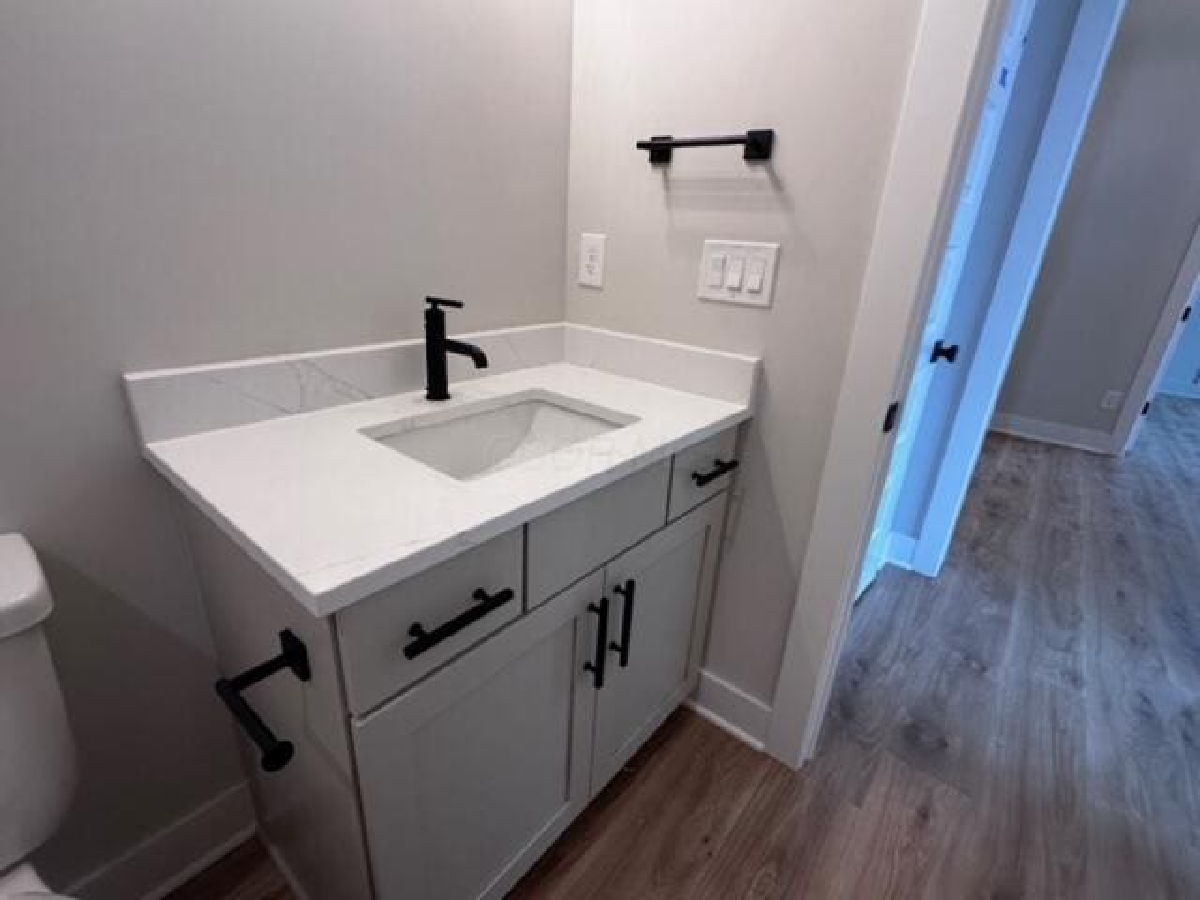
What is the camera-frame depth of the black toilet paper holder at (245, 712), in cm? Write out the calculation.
Edge pixels: (221, 677), (279, 771)
Physical span parallel to the image plane ≈ 12.8 cm
Span in the image = sqrt((279 - 221)^2 + (771 - 677)^2) = 110 px
Focal length ≈ 560 px
Depth = focal length * physical span / span in the image = 560 * 12.8 / 110 = 65.2 cm
